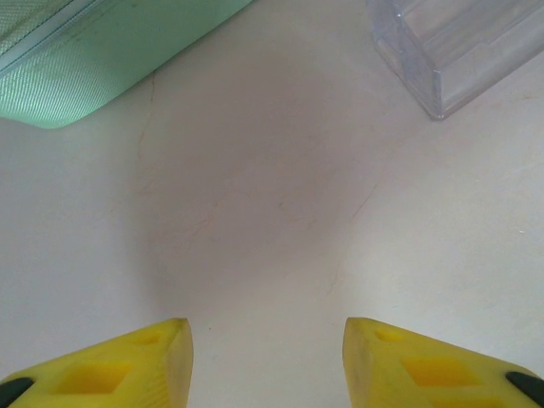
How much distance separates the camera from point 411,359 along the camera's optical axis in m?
0.071

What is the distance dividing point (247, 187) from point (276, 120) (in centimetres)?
4.6

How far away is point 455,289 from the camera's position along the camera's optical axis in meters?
0.214

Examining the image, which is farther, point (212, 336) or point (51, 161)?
point (51, 161)

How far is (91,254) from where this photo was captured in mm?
264

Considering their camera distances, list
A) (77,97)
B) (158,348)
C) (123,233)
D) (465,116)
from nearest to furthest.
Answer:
1. (158,348)
2. (465,116)
3. (77,97)
4. (123,233)

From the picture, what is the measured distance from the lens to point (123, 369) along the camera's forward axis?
7.1cm

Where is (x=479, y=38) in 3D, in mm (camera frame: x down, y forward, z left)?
(-93, 211, -117)

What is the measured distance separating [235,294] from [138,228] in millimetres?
81

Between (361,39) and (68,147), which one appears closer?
(361,39)

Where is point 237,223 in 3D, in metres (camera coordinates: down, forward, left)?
(0.013, 0.241, 0.022)

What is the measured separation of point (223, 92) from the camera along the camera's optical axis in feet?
0.796

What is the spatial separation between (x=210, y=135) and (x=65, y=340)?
18.4cm

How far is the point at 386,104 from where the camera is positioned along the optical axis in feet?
0.727

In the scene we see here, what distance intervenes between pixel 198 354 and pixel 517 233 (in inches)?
8.06

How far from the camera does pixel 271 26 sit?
0.236 meters

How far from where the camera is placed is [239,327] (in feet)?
0.790

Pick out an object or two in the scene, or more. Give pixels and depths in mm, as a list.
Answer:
- green case [99, 37]: 195 mm
